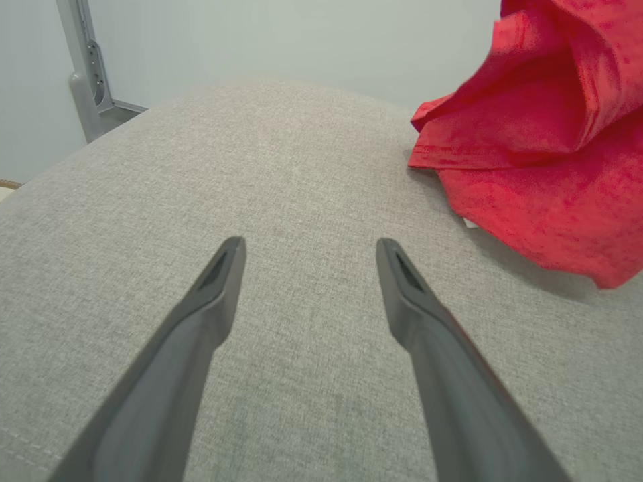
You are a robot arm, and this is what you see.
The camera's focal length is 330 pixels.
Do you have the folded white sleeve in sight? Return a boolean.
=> false
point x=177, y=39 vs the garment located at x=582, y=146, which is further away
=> point x=177, y=39
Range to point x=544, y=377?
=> 7.2 inches
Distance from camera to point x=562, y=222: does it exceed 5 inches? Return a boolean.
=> true
